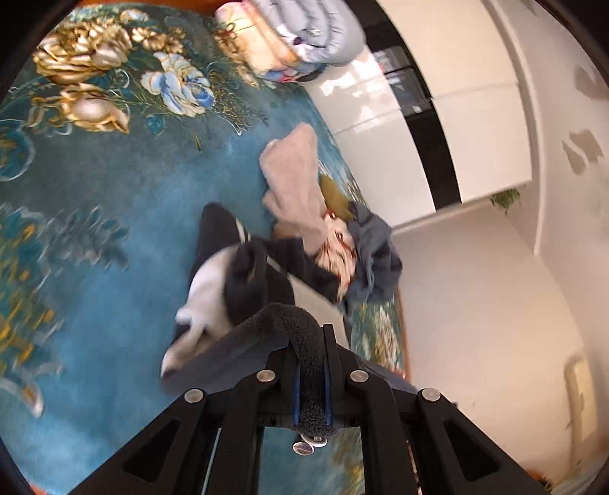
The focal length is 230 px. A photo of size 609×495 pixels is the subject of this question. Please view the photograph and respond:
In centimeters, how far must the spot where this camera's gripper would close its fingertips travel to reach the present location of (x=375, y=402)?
7.2

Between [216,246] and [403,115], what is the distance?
181.4cm

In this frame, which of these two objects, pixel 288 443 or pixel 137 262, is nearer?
pixel 137 262

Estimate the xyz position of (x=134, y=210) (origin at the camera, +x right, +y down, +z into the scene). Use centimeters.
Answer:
(-19.2, -6.4, 20.2)

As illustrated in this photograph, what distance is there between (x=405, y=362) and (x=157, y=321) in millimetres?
1419

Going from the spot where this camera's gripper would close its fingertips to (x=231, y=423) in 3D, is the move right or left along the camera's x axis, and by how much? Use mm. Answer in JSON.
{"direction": "left", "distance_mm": 21}

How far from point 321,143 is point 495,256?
2.886 m

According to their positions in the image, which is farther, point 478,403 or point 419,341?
point 419,341

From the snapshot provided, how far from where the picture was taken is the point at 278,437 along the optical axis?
0.896 feet

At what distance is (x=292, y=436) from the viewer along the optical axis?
0.296 metres

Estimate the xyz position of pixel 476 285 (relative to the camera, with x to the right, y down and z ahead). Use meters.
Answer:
(2.136, 0.216, 2.409)

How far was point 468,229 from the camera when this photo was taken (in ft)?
9.573

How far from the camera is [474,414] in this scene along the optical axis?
1.570m

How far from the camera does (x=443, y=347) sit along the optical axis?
2.240 m

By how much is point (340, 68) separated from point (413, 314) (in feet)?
8.961

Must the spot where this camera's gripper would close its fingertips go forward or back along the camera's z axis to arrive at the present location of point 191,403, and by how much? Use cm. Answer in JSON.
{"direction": "back", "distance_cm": 7.0}

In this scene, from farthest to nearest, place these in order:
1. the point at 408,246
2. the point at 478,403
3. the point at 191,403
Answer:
the point at 408,246
the point at 478,403
the point at 191,403

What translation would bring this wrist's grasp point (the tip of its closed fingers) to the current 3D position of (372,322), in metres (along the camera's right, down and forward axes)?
(0.246, 0.174, 0.729)

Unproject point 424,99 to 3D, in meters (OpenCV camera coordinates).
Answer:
(0.884, -1.271, 1.264)

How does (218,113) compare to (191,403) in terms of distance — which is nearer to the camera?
(191,403)

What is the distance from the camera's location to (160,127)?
9.82 inches

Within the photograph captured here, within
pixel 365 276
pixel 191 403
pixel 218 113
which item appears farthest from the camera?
pixel 365 276

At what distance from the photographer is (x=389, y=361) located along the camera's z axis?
3.058 ft

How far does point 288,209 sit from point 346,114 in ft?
4.916

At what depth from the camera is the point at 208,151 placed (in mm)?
339

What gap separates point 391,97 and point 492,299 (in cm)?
246.4

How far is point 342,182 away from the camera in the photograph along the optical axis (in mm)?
1146
